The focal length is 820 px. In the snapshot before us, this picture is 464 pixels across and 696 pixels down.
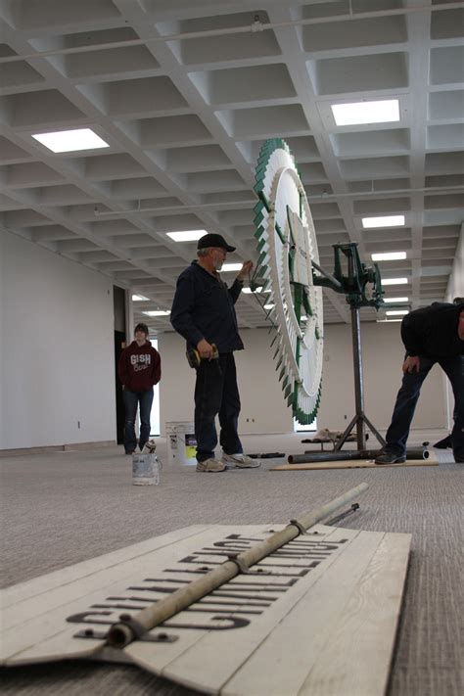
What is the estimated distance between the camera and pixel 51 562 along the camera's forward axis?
1883 millimetres

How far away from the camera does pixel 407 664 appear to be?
105cm

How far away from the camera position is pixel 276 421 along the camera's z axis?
23766mm

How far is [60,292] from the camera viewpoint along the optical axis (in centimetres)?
1321

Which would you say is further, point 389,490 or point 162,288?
point 162,288

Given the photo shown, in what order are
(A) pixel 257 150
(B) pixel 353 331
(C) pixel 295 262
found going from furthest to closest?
1. (A) pixel 257 150
2. (B) pixel 353 331
3. (C) pixel 295 262

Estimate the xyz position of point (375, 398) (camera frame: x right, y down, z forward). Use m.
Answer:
(4.13, 1.47, 23.55)

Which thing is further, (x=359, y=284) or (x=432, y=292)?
(x=432, y=292)

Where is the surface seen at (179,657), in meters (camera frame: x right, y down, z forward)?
(-0.06, 0.38, 1.00)

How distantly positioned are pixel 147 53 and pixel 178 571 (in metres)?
5.85

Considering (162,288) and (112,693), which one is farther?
(162,288)

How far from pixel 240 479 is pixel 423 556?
2.63 metres

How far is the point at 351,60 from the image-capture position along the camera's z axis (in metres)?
7.22

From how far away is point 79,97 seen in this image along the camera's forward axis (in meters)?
7.23

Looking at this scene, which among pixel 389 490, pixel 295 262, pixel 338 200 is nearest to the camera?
pixel 389 490

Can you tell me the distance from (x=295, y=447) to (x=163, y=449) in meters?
1.94

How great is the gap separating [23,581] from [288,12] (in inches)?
206

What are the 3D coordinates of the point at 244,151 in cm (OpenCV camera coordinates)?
(14, -217, 902)

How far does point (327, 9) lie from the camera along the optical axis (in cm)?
607

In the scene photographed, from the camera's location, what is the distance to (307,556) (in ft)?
5.51

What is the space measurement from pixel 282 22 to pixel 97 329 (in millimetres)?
9273

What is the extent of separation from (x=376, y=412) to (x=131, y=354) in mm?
15153

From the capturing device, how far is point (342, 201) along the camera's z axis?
1111 centimetres
